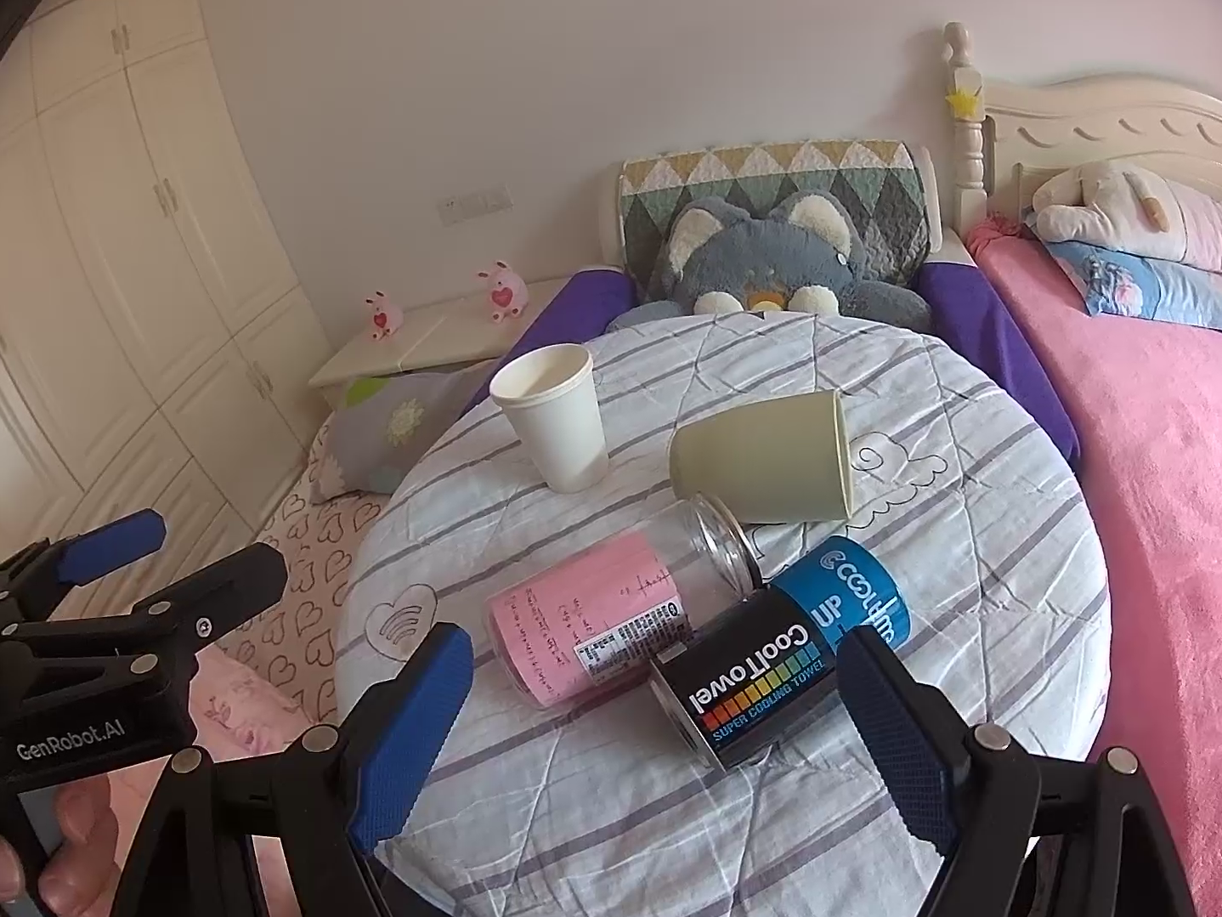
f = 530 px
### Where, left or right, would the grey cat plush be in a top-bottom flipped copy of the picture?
right

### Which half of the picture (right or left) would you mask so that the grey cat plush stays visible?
left

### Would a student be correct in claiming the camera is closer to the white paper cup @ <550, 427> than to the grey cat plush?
yes

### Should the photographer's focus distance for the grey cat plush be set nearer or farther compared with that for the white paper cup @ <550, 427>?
farther

